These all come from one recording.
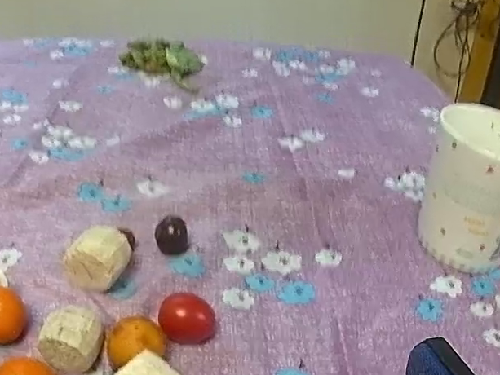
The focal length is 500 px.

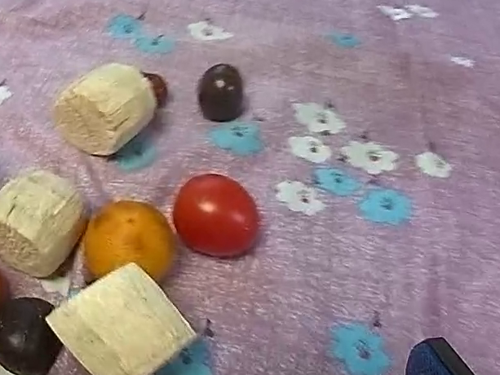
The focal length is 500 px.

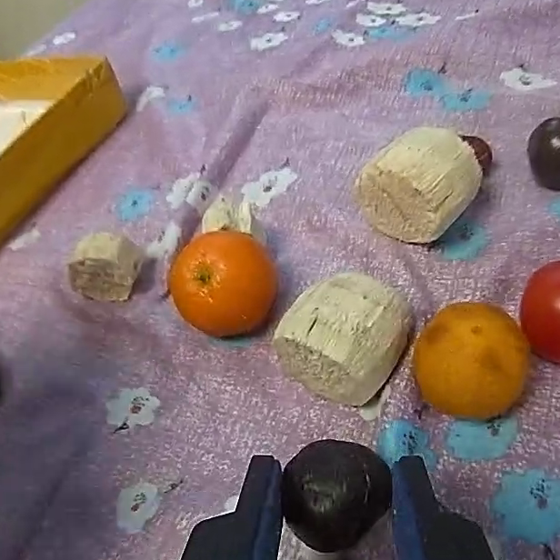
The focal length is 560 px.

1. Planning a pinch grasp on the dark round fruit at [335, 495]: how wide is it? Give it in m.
0.026m
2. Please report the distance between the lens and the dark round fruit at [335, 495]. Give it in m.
0.117m
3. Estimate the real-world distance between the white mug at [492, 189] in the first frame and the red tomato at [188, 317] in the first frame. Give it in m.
0.217m
